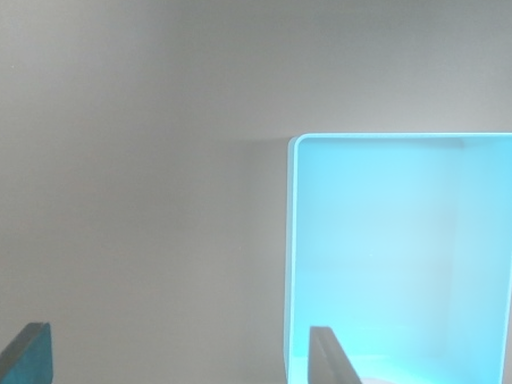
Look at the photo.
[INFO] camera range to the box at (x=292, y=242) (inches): 19.5
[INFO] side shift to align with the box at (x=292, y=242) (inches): 4.1 right
